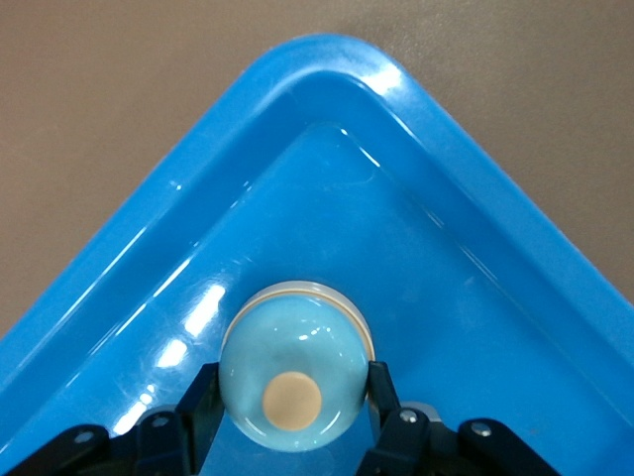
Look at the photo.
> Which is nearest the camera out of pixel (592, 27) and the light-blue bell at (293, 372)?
The light-blue bell at (293, 372).
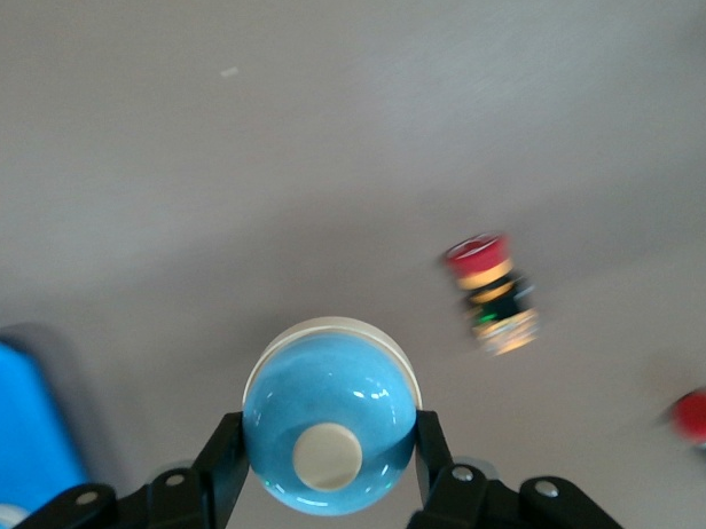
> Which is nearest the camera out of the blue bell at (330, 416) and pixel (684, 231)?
The blue bell at (330, 416).
